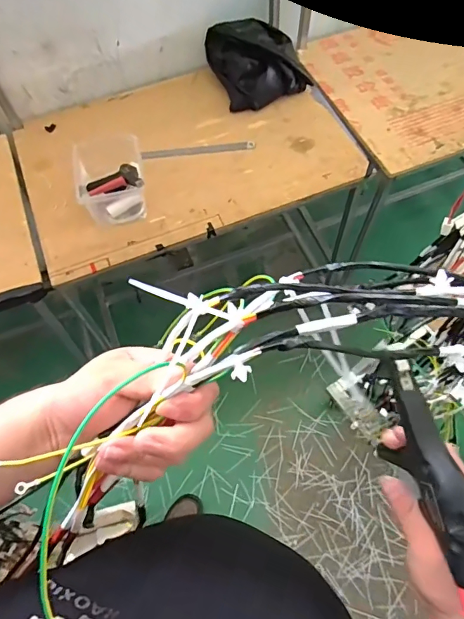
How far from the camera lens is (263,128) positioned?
124.4cm

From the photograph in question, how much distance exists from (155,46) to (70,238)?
64.6 cm

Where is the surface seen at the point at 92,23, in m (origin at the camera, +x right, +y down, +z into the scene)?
(-0.374, -0.764, 1.183)

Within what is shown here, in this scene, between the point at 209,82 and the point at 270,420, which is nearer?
the point at 209,82

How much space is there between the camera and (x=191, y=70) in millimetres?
1380

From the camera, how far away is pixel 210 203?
1.13 m

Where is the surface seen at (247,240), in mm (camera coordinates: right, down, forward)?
(67, -302, 1922)

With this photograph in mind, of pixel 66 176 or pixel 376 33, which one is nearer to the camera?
pixel 66 176

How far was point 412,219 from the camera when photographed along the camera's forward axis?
2167 millimetres

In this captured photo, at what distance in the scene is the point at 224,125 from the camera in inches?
49.79

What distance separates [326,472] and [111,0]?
59.43 inches

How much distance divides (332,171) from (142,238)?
519 mm

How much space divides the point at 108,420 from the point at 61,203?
989 millimetres

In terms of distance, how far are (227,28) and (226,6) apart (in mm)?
75

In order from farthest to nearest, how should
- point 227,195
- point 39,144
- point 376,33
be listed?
point 376,33 → point 39,144 → point 227,195

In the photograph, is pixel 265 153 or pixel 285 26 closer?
pixel 265 153

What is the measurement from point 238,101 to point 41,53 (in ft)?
1.78

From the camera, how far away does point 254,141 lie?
122.5cm

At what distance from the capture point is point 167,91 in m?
1.33

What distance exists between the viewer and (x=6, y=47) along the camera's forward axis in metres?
1.14

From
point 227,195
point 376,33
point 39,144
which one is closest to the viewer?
point 227,195

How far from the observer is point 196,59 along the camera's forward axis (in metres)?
1.34

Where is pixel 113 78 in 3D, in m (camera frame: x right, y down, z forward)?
(-0.351, -0.686, 1.313)
